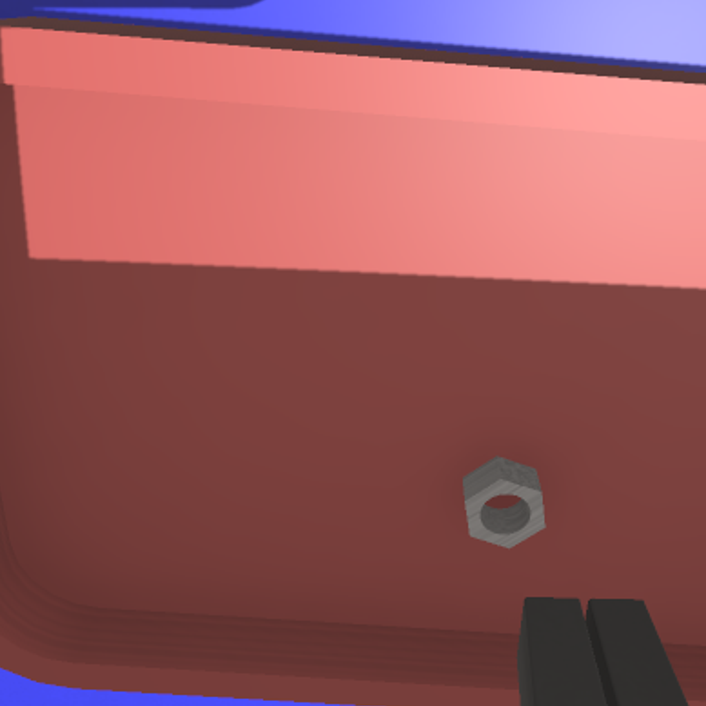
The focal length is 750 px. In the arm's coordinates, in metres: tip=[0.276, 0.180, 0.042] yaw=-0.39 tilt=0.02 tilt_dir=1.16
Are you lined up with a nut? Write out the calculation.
Nut: pixel (510, 518)
Spot straight below the gripper: (535, 459)
Offset right in the picture ≈ -0.004 m
Offset up in the picture ≈ -0.010 m
Picture right, in the arm's axes = (cos(yaw), sin(yaw)) = (cos(-0.39), sin(-0.39)) = (0.925, -0.380)
Picture up, in the arm's axes = (-sin(yaw), cos(yaw)) = (0.380, 0.925)
Move = offset right · picture right + offset up · picture up = -0.004 · (0.925, -0.380) + (-0.010) · (0.380, 0.925) = (-0.007, -0.008) m
Target = tip + move = (0.276, 0.180) + (-0.007, -0.008) = (0.269, 0.172) m
Length of the move = √((-0.007)² + (-0.008)²) = 0.011 m
Lined up (within 0.02 m)? 0.011 < 0.02, so yes
